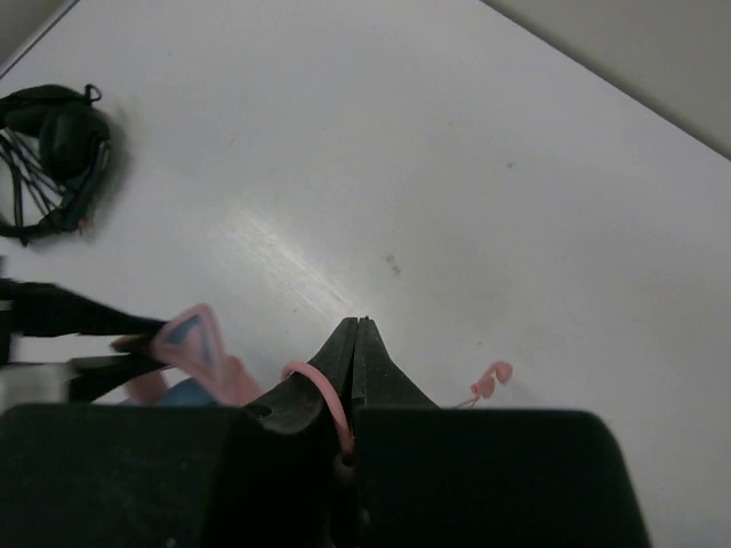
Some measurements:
In camera coordinates, point (446, 297) has a depth of 46.7 centimeters.
Relative to the camera, point (392, 86) sits at a depth of 51.9 centimeters.
The direct distance between point (524, 404) and point (392, 86) works out to 37.8 centimeters.
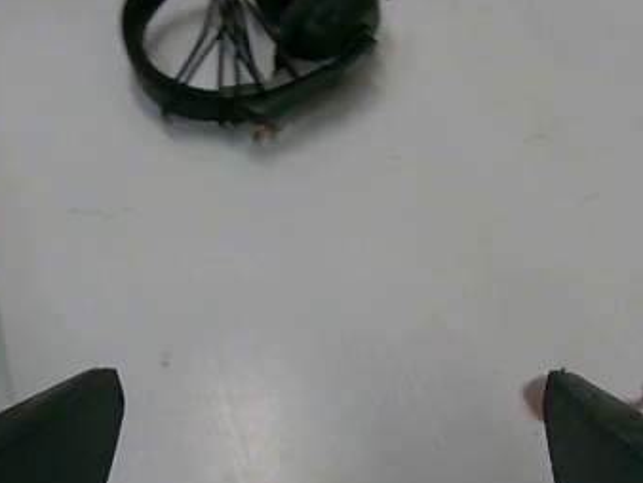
In camera coordinates, point (556, 109) has a depth of 55.6 centimeters.
Relative to the camera, point (145, 61) sits at a depth of 52.9 centimeters.
The direct distance between point (430, 407) and point (145, 61) works out to 30.7 centimeters.
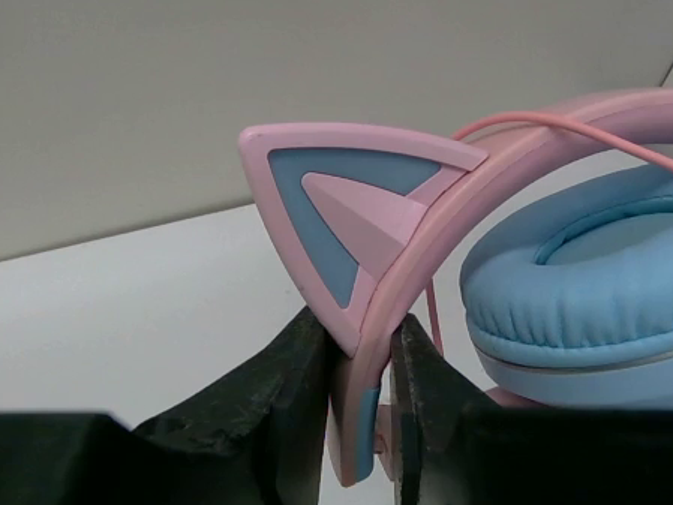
In camera coordinates, point (174, 14) has a depth of 54.6 centimeters.
Relative to the camera, point (107, 161) sits at a depth of 65.2 centimeters.
The direct distance between point (174, 14) and point (80, 153) works out to 18.6 centimeters.
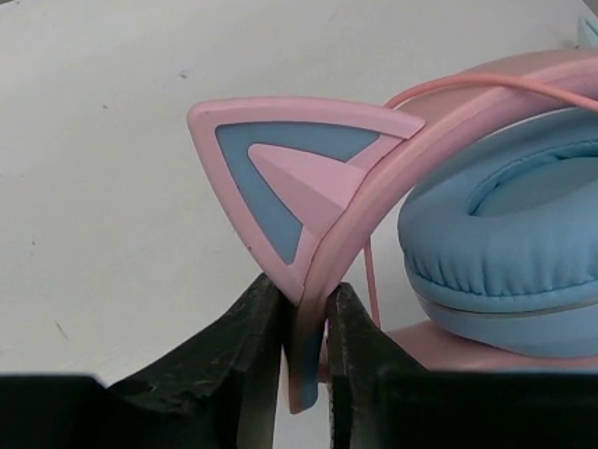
In camera coordinates, point (227, 11) has a depth of 58.9 centimeters.
Relative to the camera, point (213, 296) sits at a depth of 47.5 centimeters.
The direct distance between point (213, 296) and point (418, 39) works out to 37.9 centimeters.
